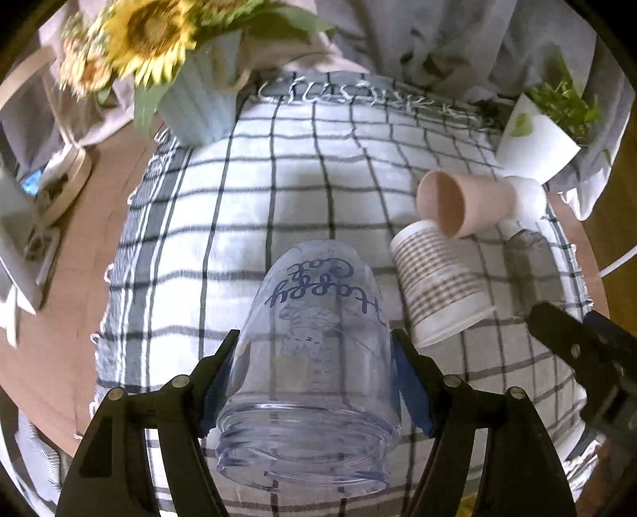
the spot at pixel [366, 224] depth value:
24.7 cm
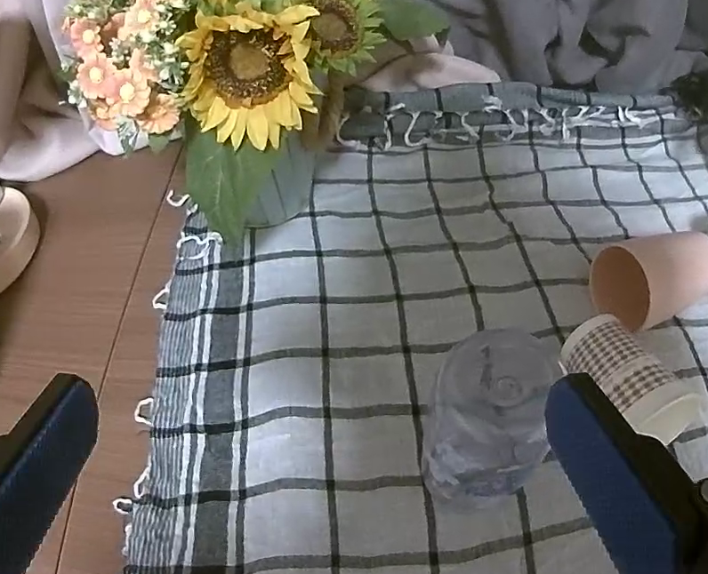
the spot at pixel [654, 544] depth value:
6.8 cm
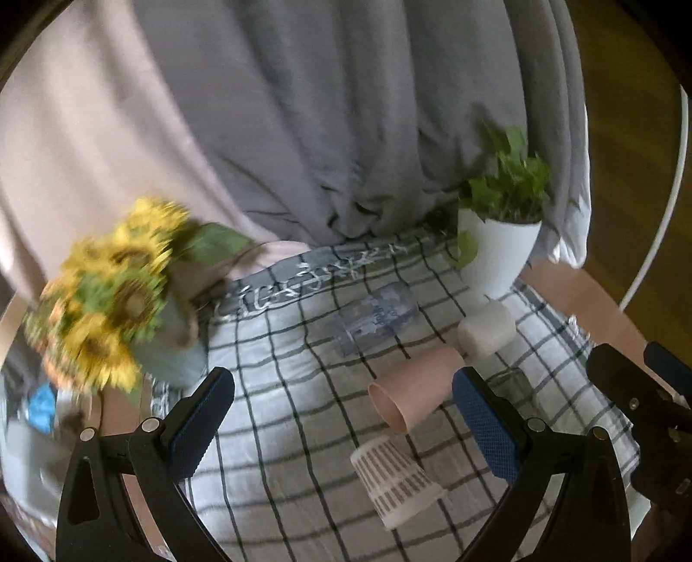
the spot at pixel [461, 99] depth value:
30.2 cm
